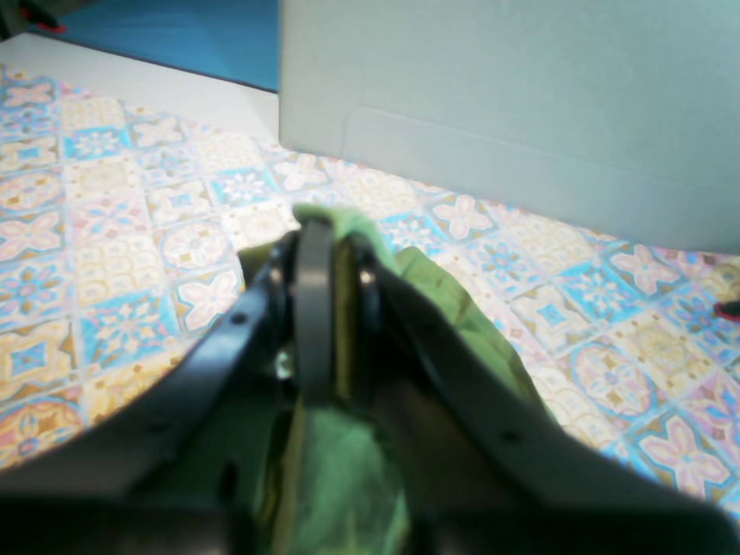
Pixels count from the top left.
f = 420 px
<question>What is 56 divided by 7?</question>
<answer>8</answer>
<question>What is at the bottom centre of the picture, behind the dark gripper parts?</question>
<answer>It is a piece of green fabric.</answer>
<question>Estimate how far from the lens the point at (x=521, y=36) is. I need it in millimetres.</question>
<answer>477 millimeters</answer>
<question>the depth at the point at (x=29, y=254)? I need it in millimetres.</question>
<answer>412 millimeters</answer>
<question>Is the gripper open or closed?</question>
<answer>The gripper looks closed, with its fingers together in the middle.</answer>
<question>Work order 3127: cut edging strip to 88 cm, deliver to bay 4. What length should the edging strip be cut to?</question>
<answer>The edging strip should be cut to 88 cm.</answer>
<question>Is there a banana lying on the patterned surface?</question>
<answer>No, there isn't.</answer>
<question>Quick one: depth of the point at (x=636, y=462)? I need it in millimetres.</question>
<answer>404 millimeters</answer>
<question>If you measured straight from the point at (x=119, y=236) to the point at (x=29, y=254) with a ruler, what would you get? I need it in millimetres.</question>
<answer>90 millimeters</answer>
